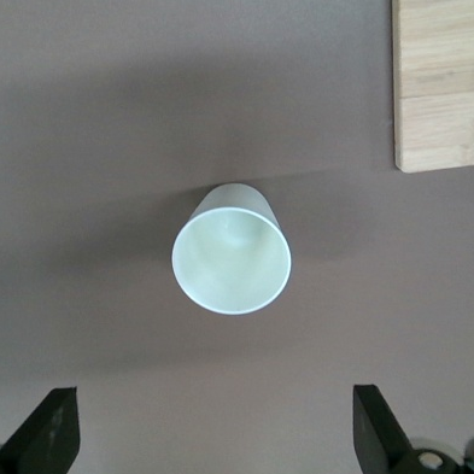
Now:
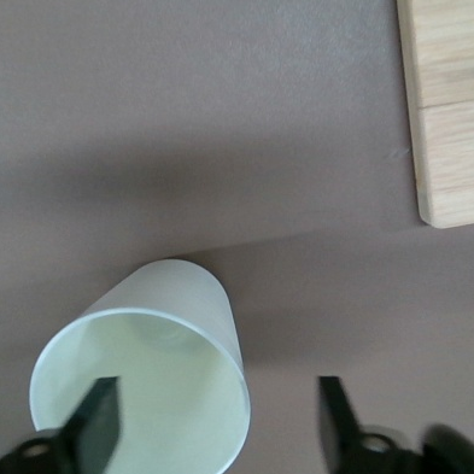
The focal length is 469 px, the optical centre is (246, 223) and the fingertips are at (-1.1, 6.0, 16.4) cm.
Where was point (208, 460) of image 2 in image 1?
[266, 291]
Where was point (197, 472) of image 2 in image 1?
[258, 299]
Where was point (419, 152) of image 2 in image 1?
[397, 124]
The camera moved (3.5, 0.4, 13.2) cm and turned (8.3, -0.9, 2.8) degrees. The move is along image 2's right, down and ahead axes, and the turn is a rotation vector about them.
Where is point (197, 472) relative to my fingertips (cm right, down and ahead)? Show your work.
Match in image 1: (258, 299)
Lens distortion: small
Corrected for the turn = (258, 299) rotated by (-8.3, 0.9, -2.8) degrees = (271, 370)
Shift in y = 370 - 472 = -102 px
Pixels from centre = 370 - 223 = 147 px
Depth = (focal length * move down - pixels from centre * move ahead) / shift = (469 * 0.4 - 147 * 13.2) / (-102) = (187.6 - 1940.4) / (-102) = -1752.8 / (-102) = 17.2 cm
Right of the camera = (x - centre x) * depth / focal length = (197 - 246) * 17.2 / 469 = -1.8 cm
Down from the camera = (y - centre y) * depth / focal length = (472 - 223) * 17.2 / 469 = 9.1 cm
Offset = (right, down, depth) - fingertips = (-1.8, 9.1, 17.2) - (-1.1, 6.0, 16.4) = (-0.7, 3.1, 0.8) cm
Would closing now pinch that exact spot? no
